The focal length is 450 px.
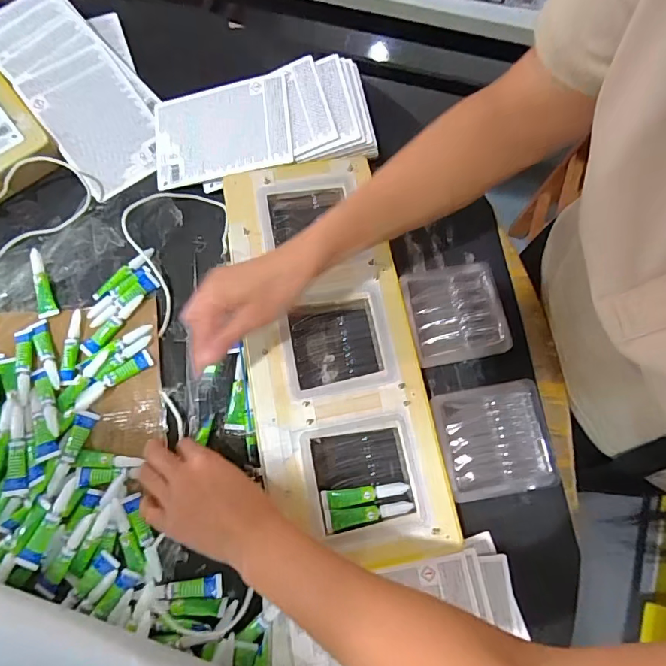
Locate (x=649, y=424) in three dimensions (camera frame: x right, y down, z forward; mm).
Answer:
(281, 81, 400)

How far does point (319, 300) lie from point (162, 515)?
0.802 ft

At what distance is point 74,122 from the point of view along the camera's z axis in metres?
0.533

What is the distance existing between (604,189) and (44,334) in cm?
52.1

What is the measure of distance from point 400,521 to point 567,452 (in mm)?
206

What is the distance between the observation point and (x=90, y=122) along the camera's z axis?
53.8 cm

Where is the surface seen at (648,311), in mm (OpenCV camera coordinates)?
(186, -13, 265)

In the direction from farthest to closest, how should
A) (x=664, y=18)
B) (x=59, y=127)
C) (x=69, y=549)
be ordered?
(x=59, y=127)
(x=69, y=549)
(x=664, y=18)

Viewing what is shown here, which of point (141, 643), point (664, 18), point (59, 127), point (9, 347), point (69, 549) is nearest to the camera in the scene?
point (664, 18)

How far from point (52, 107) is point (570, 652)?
70.0 centimetres

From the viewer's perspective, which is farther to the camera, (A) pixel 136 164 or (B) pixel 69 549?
(A) pixel 136 164

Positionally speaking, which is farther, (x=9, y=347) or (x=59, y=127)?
(x=59, y=127)

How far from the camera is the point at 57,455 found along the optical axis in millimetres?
430

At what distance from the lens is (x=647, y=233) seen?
0.257m

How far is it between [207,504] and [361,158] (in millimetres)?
398

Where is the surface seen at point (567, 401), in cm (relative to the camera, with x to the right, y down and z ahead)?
(25.7, 7.5, 49.5)

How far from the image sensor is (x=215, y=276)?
0.375 meters

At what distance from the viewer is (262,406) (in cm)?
44.2

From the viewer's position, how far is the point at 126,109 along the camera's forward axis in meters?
0.551

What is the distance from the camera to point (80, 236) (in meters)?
0.521

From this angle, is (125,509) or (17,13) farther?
(17,13)

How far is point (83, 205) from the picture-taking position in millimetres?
530

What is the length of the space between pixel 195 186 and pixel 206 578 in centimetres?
42.1
